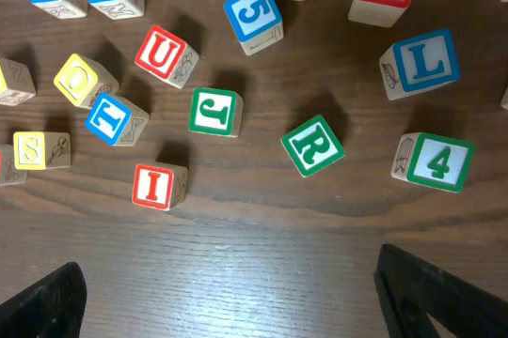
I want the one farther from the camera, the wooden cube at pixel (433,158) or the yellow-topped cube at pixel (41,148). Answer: yellow-topped cube
